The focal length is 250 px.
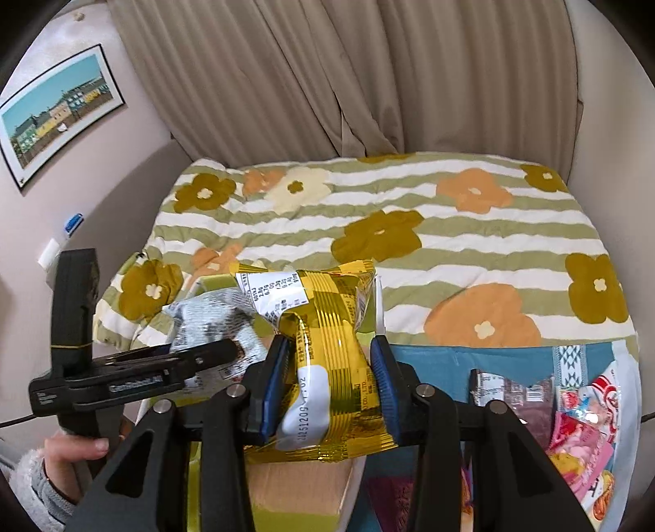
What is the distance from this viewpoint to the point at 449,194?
71.9 cm

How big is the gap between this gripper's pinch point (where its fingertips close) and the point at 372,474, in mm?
206

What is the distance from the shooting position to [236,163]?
124.5 centimetres

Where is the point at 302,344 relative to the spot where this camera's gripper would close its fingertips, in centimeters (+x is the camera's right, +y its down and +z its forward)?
(-1.1, -1.1, -3.2)

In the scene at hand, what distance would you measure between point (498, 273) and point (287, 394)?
61.7cm

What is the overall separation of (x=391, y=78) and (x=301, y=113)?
0.451 metres

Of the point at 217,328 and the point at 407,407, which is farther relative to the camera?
the point at 217,328

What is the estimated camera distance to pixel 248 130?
110.5 cm

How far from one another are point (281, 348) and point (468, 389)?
0.238 meters

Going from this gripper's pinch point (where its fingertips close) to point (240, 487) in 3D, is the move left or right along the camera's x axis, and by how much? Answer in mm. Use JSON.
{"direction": "left", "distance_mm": 21}

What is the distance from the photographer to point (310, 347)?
0.316ft

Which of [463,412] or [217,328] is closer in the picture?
[463,412]

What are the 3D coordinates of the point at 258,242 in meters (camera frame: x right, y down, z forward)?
(-0.231, -0.124, 0.817)

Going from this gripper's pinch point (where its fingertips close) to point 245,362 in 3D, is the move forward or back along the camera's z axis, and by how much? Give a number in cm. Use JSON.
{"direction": "forward", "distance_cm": 4.8}

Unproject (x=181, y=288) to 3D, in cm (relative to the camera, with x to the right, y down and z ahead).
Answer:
(-49.5, 3.1, 75.1)

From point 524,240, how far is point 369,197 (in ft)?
1.718

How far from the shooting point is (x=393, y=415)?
7.0 cm

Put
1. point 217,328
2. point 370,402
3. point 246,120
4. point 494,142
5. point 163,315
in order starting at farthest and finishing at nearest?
point 246,120
point 494,142
point 163,315
point 217,328
point 370,402

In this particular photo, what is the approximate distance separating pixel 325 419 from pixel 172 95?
1.578 metres

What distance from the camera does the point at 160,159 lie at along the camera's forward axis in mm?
1004

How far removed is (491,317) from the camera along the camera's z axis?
46.5 centimetres

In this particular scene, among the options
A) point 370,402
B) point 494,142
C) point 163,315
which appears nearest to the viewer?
point 370,402

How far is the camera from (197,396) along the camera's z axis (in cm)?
16.2

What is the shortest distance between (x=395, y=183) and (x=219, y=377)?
0.838 metres

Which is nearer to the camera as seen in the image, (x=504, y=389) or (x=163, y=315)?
(x=504, y=389)

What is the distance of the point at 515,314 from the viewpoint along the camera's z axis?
0.445 meters

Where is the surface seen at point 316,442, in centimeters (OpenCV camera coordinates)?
(-0.5, 6.9, 9.0)
